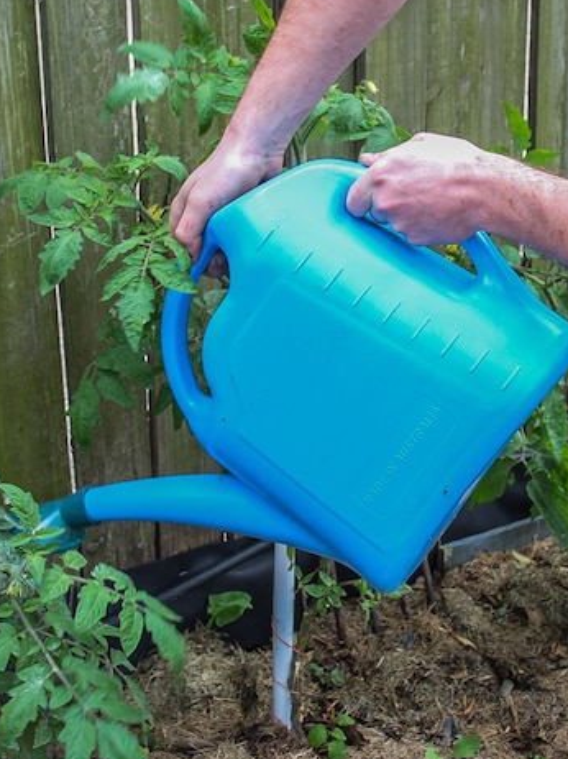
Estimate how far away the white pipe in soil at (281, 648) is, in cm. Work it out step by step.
Edge pixels: (284, 544), (283, 727)
Actual size ≈ 32.1 cm
Size in the image = √((284 - 283)² + (727 - 544)²) = 183 px
Focal length ≈ 1260 px
Depth = focal length · actual size / size in the image = 1260 · 32.1 / 183 = 221.0 cm
